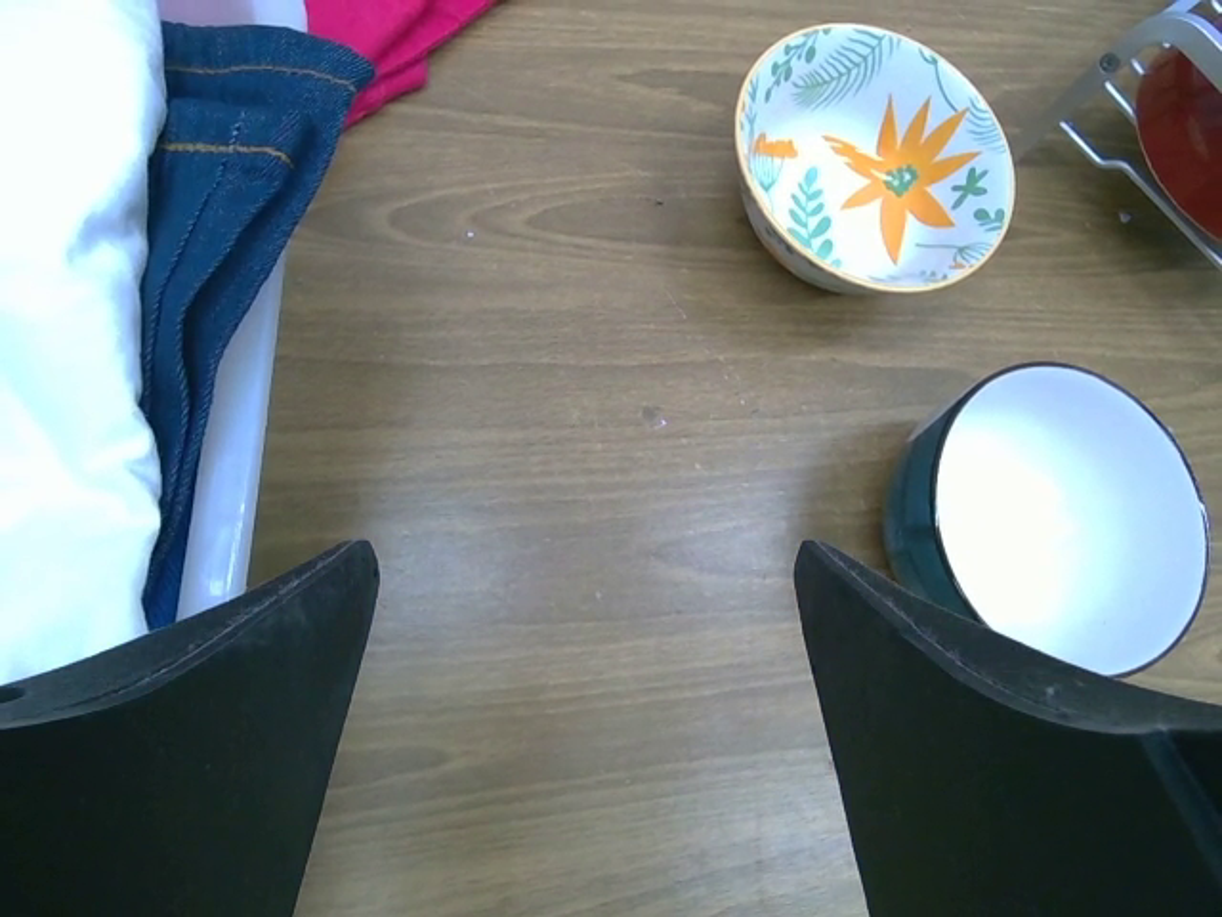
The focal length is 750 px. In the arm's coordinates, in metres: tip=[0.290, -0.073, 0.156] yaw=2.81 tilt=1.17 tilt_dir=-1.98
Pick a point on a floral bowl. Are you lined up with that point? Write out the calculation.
Floral bowl: at (875, 167)
Where the gripper would land if lowered straight down: (532, 620)
Gap right in the image ≈ 0.149 m
Gap up in the image ≈ 0.204 m
Image right, in the arm's axes = (cos(yaw), sin(yaw)) = (cos(2.81), sin(2.81)) = (-0.946, 0.326)
Image up, in the arm's axes = (-sin(yaw), cos(yaw)) = (-0.326, -0.946)
Move = gap right * image right + gap up * image up = 0.149 * (-0.946, 0.326) + 0.204 * (-0.326, -0.946) = (-0.207, -0.144) m
Goal = tip + move = (0.290, -0.073) + (-0.207, -0.144) = (0.083, -0.217) m
Distance to move = sqrt((-0.207)^2 + (-0.144)^2) = 0.252 m
Lined up (within 0.02 m)? 0.252 >= 0.02, so no
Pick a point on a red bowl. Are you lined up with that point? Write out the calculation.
Red bowl: at (1177, 100)
Where the gripper would land if lowered straight down: (532, 620)
Gap right in the image ≈ 0.260 m
Gap up in the image ≈ 0.214 m
Image right, in the arm's axes = (cos(yaw), sin(yaw)) = (cos(2.81), sin(2.81)) = (-0.946, 0.326)
Image up, in the arm's axes = (-sin(yaw), cos(yaw)) = (-0.326, -0.946)
Move = gap right * image right + gap up * image up = 0.260 * (-0.946, 0.326) + 0.214 * (-0.326, -0.946) = (-0.316, -0.118) m
Goal = tip + move = (0.290, -0.073) + (-0.316, -0.118) = (-0.026, -0.191) m
Distance to move = sqrt((-0.316)^2 + (-0.118)^2) = 0.337 m
Lined up (within 0.02 m)? 0.337 >= 0.02, so no
